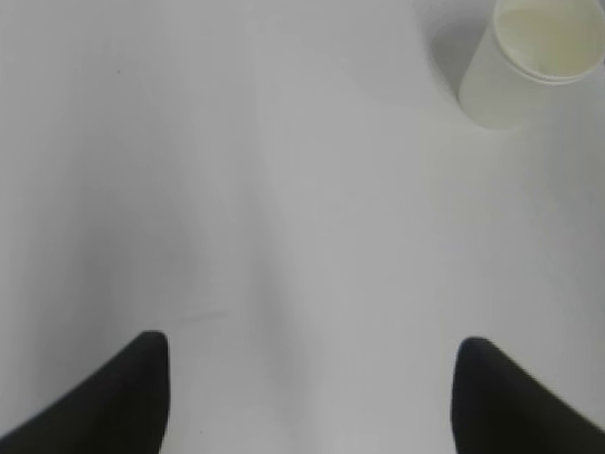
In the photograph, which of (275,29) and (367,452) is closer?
(367,452)

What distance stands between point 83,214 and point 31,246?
0.115ft

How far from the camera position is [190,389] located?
12.72 inches

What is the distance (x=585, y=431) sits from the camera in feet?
0.267

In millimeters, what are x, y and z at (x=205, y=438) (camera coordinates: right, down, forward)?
(-55, 119, 316)

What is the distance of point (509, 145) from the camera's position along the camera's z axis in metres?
0.387

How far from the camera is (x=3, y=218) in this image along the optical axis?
34.5 centimetres

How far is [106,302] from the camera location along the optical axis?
0.335 metres

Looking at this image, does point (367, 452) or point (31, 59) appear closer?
point (367, 452)

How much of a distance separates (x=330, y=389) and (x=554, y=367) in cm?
13.9

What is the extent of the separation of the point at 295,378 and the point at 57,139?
218 millimetres

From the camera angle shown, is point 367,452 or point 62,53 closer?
point 367,452

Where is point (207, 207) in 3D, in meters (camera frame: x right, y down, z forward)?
(-0.062, -0.013, 0.357)

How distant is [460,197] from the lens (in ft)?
1.221

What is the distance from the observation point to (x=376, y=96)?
1.283 ft

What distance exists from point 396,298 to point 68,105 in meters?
0.252

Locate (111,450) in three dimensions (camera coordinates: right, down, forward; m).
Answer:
(-0.029, 0.034, 0.086)

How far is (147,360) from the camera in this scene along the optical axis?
102 mm

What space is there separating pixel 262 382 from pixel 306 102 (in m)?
0.191

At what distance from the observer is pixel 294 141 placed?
0.376 metres

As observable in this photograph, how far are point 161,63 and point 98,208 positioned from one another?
0.372 feet
